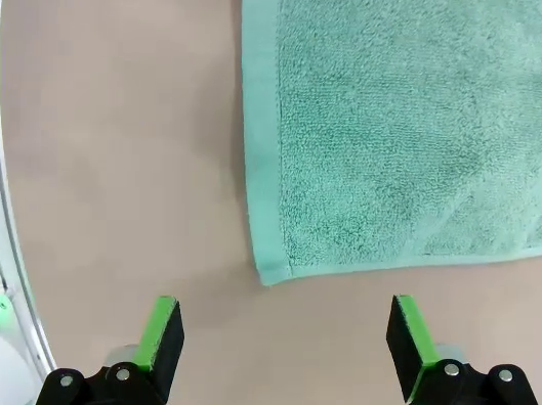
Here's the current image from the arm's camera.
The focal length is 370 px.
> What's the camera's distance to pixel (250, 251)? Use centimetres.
19.8cm
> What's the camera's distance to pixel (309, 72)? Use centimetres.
17.3cm
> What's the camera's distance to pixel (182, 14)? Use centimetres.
16.1cm
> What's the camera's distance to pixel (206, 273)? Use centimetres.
20.0cm
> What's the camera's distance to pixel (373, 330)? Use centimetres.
22.0cm
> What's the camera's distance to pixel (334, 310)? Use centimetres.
21.3cm
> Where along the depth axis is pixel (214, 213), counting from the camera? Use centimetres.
19.0cm
